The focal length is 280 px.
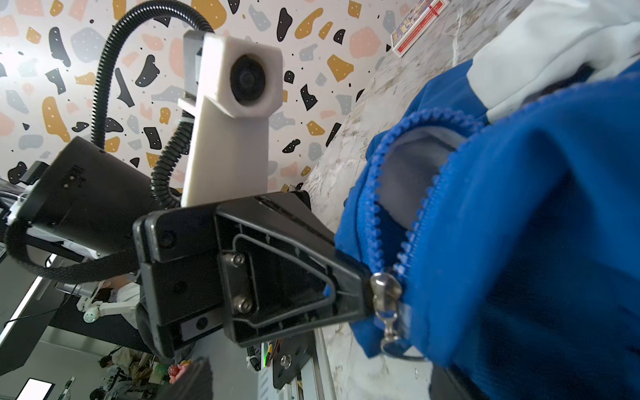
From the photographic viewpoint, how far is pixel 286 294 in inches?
5.48

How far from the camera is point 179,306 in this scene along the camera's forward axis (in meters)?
0.128

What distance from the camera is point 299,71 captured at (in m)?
0.567

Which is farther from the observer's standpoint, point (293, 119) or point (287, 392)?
point (293, 119)

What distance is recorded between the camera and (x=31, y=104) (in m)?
0.516

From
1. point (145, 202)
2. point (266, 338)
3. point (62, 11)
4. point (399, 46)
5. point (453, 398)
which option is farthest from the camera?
point (62, 11)

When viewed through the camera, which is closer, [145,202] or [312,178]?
[145,202]

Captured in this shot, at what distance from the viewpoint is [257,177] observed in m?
0.161

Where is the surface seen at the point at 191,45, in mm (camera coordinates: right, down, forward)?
(-63, -70, 139)

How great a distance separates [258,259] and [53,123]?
0.638m

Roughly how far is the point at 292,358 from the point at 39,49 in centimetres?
63.7

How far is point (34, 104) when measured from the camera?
51.7cm

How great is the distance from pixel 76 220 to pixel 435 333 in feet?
0.629

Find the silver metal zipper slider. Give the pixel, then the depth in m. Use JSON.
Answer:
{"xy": [387, 298], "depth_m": 0.085}

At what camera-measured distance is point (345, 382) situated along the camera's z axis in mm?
228

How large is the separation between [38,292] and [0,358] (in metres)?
0.144

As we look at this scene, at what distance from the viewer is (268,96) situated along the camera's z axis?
14.0 centimetres

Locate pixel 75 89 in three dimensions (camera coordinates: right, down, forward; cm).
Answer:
(-44.7, -18.9, 52.0)
